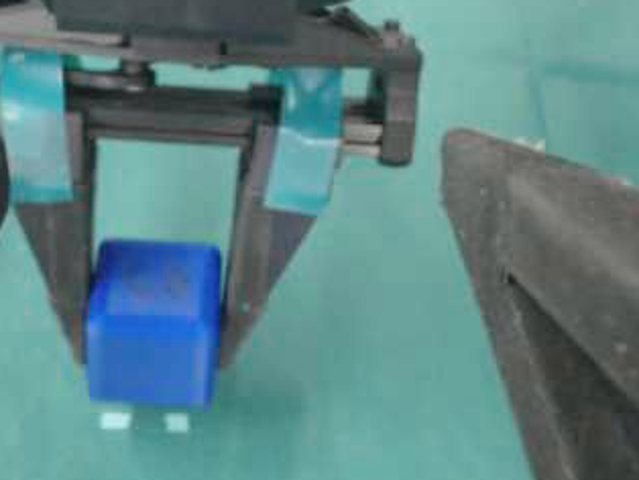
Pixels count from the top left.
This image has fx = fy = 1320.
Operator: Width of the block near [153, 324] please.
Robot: 3.6 cm
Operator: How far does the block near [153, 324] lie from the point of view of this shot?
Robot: 35.5 cm
